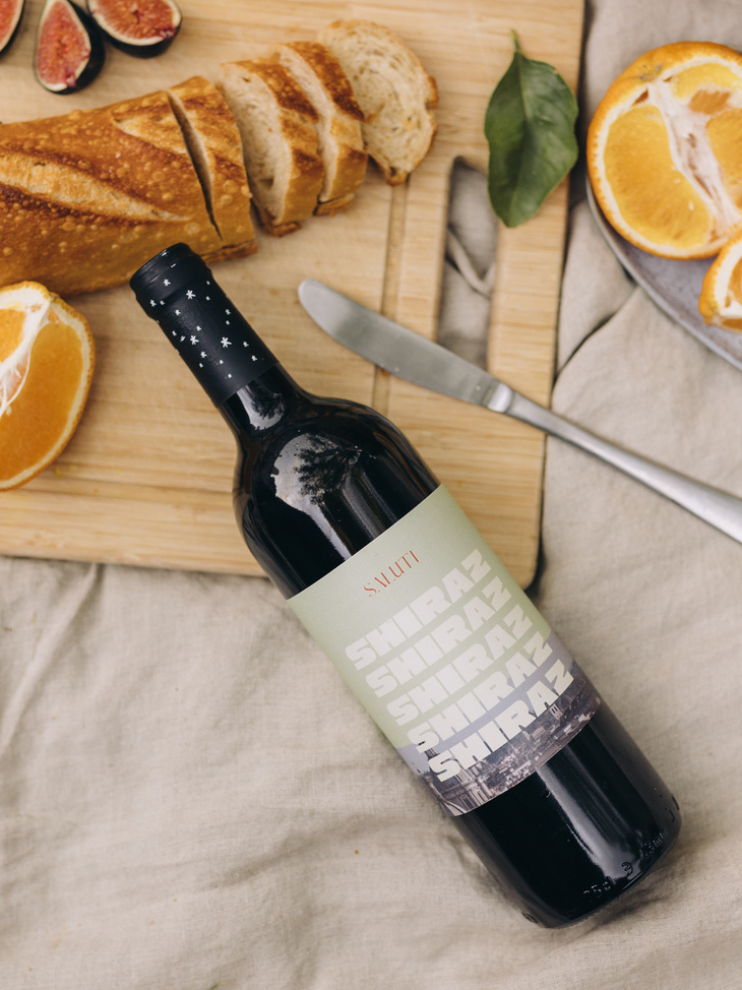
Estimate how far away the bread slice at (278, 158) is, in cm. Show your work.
Endpoints: (251, 59), (300, 227)
Real size ≈ 7.0 cm
Size in the image = √((300 − 251)² + (227 − 59)²) = 175 px
Focal length ≈ 2380 px
Distance = focal length × real size ÷ size in the image = 2380 × 7.0 ÷ 175 = 95.2 cm
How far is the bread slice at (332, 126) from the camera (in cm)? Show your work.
Endpoints: (301, 41), (345, 209)
Real size ≈ 7.0 cm
Size in the image = √((345 − 301)² + (209 − 41)²) = 174 px
Distance = focal length × real size ÷ size in the image = 2380 × 7.0 ÷ 174 = 95.7 cm
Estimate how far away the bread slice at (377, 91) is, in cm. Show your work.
Endpoints: (335, 21), (404, 180)
Real size ≈ 7.1 cm
Size in the image = √((404 − 335)² + (180 − 21)²) = 173 px
Distance = focal length × real size ÷ size in the image = 2380 × 7.1 ÷ 173 = 97.7 cm
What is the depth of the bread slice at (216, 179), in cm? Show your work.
Endpoints: (195, 76), (233, 258)
Real size ≈ 7.4 cm
Size in the image = √((233 − 195)² + (258 − 76)²) = 186 px
Distance = focal length × real size ÷ size in the image = 2380 × 7.4 ÷ 186 = 94.7 cm
